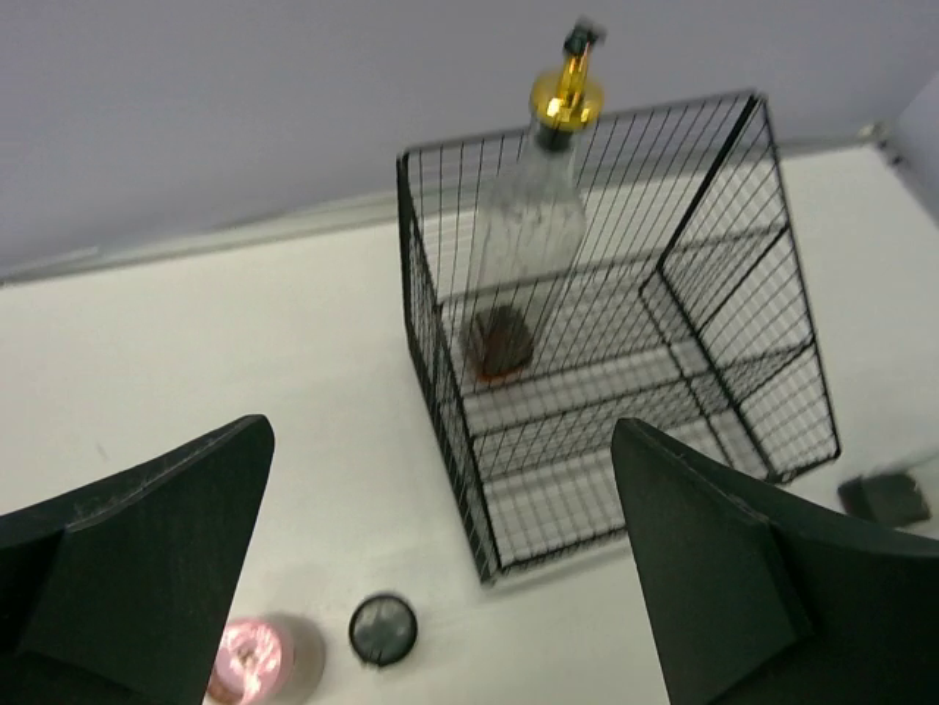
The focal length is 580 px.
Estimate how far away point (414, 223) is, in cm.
35.5
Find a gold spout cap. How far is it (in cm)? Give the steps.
Position in the image: (565, 96)
Opposite edges: (565, 131), (569, 33)
Size in pixels = sqrt((569 - 565)^2 + (131 - 33)^2) = 98 px
Actual size: about 4.3 cm
Depth = focal length * actual size / size in pixels = 580 * 4.3 / 98 = 25.4 cm
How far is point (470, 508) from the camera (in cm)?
43.6
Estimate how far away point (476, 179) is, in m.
0.622
